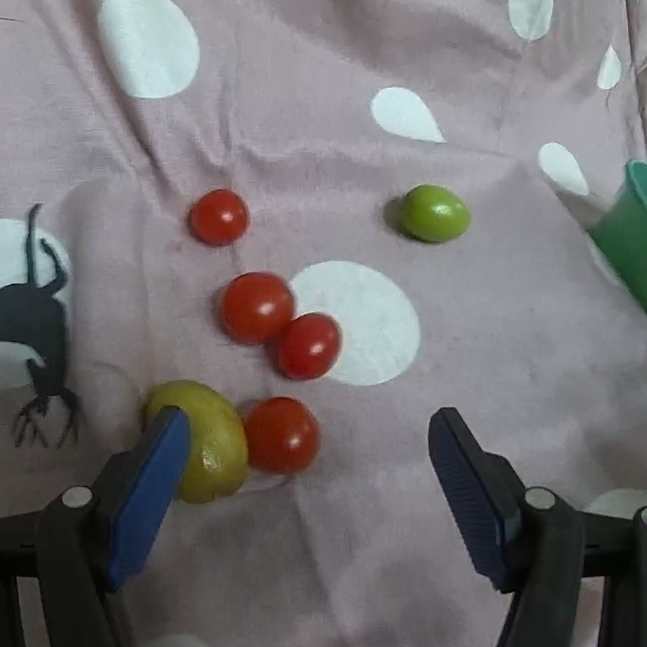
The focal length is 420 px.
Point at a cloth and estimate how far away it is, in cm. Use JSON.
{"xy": [103, 42], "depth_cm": 16.0}
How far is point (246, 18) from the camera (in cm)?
21.6
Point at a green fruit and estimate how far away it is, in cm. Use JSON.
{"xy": [213, 472], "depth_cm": 12.0}
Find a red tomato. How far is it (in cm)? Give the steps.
Position in the image: (282, 428)
Edges: (282, 397), (282, 473)
Size in the image = 473 − 397 = 76 px
Real size ≈ 2.7 cm
Depth = focal length × real size ÷ size in the image = 420 × 2.7 ÷ 76 = 14.9 cm
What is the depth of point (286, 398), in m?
0.15
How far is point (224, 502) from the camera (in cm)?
13.7
